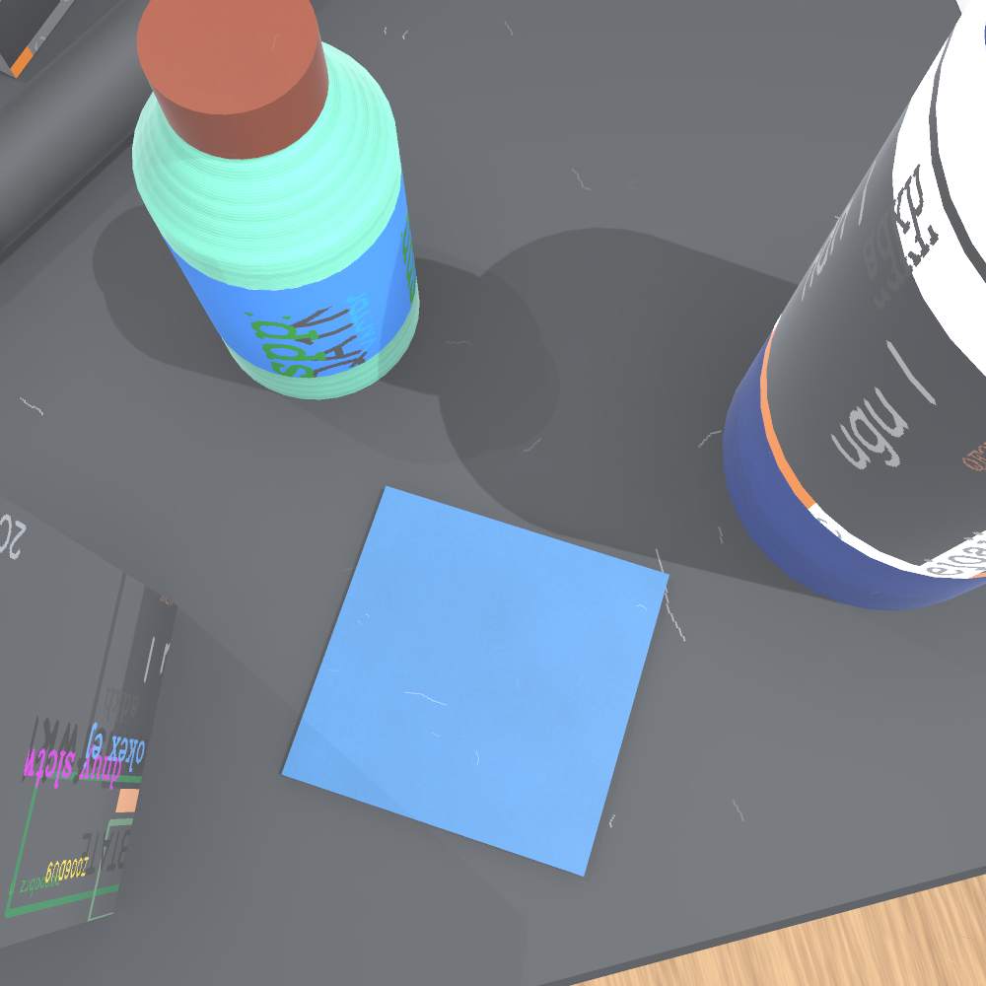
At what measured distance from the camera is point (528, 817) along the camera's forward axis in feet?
0.806

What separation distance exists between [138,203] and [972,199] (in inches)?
8.71

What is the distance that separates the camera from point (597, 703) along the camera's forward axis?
0.828 feet

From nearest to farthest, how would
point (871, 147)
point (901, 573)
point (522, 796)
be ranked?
point (901, 573) → point (522, 796) → point (871, 147)

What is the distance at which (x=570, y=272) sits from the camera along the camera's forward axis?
286 mm

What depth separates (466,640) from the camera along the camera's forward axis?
0.256 meters

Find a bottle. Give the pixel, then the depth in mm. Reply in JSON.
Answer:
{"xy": [277, 191], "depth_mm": 197}

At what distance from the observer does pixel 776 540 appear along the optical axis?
0.254m

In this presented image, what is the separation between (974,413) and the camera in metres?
0.158

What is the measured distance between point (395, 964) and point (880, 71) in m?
0.260

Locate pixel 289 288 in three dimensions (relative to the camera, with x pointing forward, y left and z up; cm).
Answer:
(21.7, 4.0, 4.0)

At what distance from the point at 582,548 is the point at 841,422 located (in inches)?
3.29

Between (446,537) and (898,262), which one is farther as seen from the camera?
(446,537)

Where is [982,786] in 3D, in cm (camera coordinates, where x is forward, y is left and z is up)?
(25.1, -11.2, -6.7)

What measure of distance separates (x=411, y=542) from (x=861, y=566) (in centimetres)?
10.2

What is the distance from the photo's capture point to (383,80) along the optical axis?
30.1cm

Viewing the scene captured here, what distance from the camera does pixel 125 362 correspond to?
278 mm

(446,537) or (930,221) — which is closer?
(930,221)
